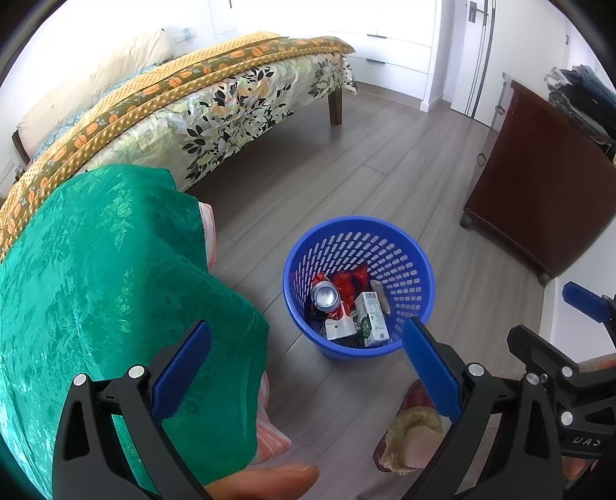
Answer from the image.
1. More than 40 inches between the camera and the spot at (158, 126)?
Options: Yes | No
No
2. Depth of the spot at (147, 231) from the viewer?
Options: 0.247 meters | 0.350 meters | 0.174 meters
0.174 meters
